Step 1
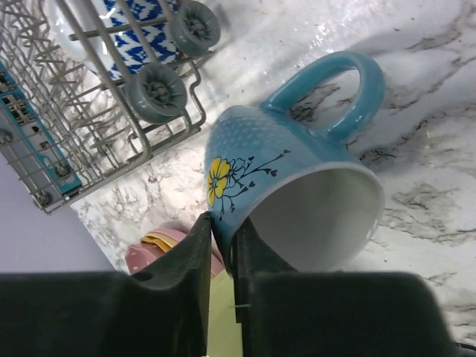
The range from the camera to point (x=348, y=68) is 15.2 centimeters.
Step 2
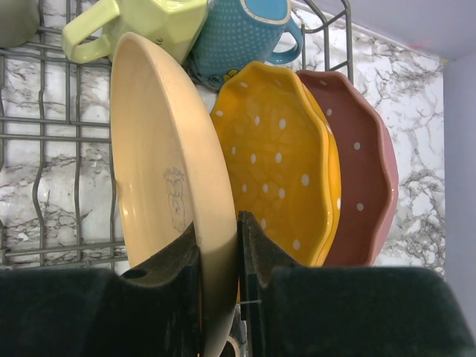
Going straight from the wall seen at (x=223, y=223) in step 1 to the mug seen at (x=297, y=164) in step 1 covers 4.0 centimeters.
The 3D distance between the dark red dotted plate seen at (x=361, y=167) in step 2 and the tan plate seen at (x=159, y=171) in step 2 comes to 14.6 centimeters.
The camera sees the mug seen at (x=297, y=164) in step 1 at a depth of 11.9 centimeters.
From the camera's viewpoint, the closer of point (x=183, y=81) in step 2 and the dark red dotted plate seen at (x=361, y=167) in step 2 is point (x=183, y=81) in step 2.
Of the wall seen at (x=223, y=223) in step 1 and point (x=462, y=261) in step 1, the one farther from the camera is point (x=462, y=261) in step 1.
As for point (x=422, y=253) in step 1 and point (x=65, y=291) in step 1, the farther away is point (x=422, y=253) in step 1.
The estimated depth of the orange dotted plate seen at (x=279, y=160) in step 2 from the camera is 21.8 centimeters.
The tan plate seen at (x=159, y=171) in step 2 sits 20.9 centimeters from the camera.
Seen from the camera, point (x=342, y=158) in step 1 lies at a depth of 12.3 centimeters.
